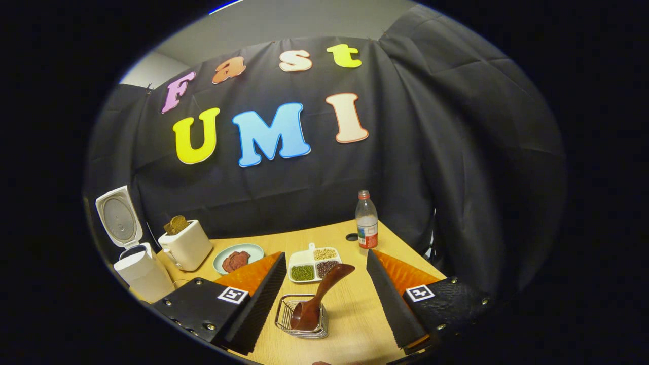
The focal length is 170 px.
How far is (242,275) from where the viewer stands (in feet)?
0.299

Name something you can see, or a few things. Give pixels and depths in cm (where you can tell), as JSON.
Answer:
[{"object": "plastic bottle", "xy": [366, 221], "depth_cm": 41.4}, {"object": "wire chopstick holder", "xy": [319, 332]}, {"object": "light wooden table", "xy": [355, 314]}, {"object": "white toaster", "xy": [185, 245]}, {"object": "rice cooker", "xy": [138, 269]}, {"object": "pale plate", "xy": [254, 251], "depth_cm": 51.6}]

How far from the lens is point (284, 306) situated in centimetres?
27.3

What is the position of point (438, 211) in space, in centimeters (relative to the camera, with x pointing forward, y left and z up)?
(59.0, -50.4, -12.9)

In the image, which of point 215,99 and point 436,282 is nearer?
point 436,282

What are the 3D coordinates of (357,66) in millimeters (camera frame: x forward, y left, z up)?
(705, -191, 808)

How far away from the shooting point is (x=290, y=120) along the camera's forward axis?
70.9cm

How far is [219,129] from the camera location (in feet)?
2.160

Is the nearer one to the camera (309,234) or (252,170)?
(309,234)

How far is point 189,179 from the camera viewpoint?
0.673 meters

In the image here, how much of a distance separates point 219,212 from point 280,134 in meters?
0.566

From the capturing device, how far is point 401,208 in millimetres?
729

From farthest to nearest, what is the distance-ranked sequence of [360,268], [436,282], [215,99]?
[215,99], [360,268], [436,282]

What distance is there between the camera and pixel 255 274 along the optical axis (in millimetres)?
97

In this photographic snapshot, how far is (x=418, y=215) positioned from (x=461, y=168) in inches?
12.75

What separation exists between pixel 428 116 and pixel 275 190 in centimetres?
82.7

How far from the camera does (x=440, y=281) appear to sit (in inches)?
2.53

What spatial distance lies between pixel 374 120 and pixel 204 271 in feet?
3.525
